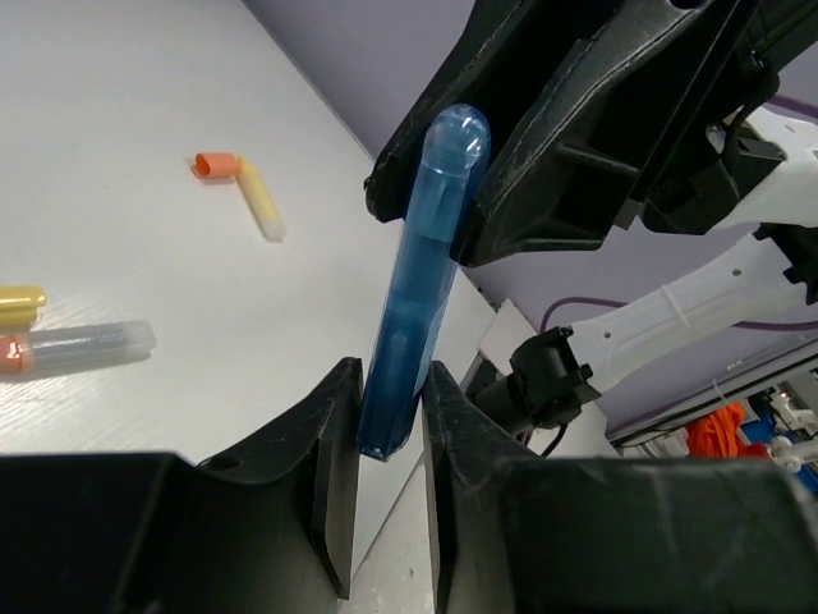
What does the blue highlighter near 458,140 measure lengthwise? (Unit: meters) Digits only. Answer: 0.080
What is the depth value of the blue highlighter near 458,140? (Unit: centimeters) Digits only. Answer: 8.7
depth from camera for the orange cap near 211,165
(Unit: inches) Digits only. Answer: 18.3
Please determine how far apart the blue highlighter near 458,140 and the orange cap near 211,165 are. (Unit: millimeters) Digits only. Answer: 439
